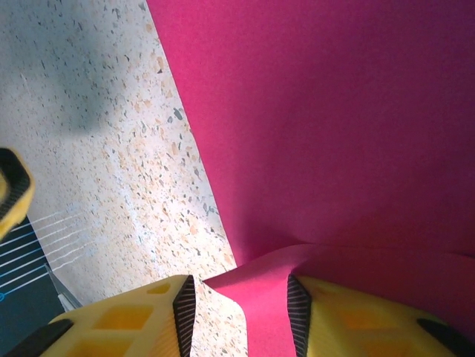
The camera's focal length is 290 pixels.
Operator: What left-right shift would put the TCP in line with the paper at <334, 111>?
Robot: 19mm to the right
